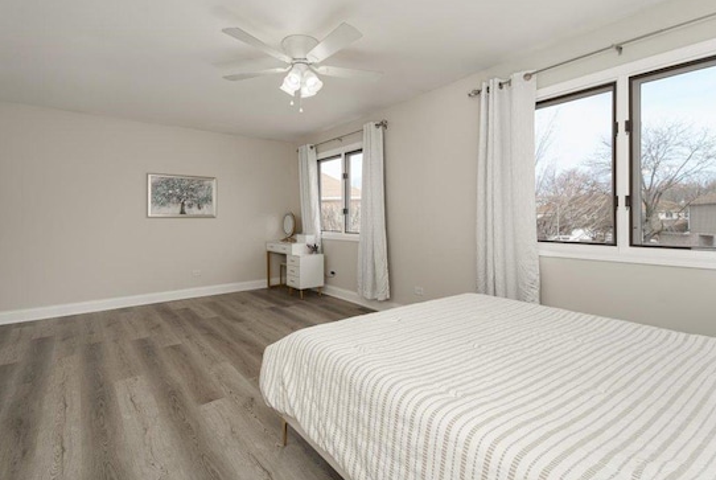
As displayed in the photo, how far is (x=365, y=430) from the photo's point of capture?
1242 millimetres

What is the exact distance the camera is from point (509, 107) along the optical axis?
9.46ft

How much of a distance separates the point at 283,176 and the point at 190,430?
4.57 metres

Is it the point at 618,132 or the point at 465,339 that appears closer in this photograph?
the point at 465,339

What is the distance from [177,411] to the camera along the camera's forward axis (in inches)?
84.8

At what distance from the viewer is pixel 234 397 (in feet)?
7.64

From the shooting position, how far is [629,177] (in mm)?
2370

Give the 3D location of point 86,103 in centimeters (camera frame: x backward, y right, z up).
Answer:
(-390, -313, 158)

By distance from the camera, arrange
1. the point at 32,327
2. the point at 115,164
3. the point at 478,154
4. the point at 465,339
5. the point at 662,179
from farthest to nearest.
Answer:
1. the point at 115,164
2. the point at 32,327
3. the point at 478,154
4. the point at 662,179
5. the point at 465,339

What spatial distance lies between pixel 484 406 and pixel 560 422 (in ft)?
0.65

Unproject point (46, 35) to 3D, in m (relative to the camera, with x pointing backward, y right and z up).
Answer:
(-2.43, -2.25, 1.49)

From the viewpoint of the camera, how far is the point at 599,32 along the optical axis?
243cm

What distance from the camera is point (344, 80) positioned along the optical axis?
335cm

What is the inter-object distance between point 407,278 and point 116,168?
403 cm

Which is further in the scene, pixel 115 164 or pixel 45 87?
pixel 115 164

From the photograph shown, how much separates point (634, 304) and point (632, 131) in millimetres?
1197

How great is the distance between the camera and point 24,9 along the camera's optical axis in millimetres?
2131

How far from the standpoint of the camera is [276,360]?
5.87ft

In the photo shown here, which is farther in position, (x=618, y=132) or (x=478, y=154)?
(x=478, y=154)

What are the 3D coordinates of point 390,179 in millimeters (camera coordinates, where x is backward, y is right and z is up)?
(-4187, 400, 755)

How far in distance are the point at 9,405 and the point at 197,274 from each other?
3036 millimetres

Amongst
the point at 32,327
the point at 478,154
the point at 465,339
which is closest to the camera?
the point at 465,339

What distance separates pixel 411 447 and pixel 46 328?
443cm
